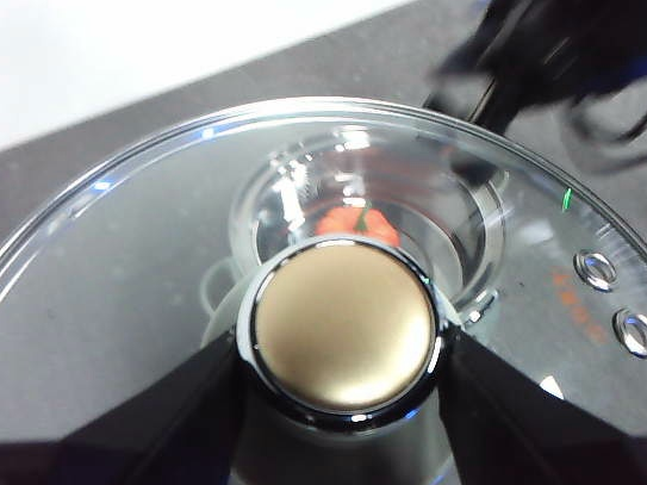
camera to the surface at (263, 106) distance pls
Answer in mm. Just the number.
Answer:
193
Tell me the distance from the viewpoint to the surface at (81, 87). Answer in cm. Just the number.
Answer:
71
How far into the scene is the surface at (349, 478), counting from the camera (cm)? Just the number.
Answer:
11
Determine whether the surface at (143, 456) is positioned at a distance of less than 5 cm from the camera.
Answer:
No
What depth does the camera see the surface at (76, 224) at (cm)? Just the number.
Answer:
18
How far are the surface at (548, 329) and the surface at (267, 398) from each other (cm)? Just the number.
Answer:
13
